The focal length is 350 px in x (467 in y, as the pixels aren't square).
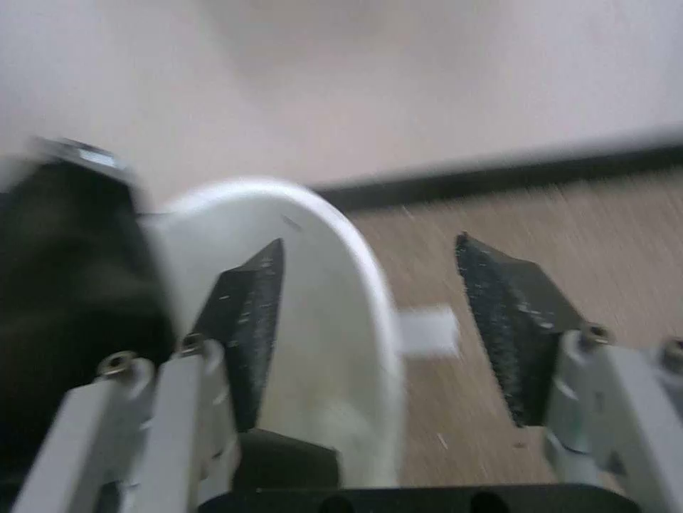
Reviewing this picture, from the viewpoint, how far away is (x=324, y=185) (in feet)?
1.894

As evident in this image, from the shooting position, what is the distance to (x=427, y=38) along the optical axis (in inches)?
16.37

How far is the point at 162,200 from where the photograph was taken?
644 mm
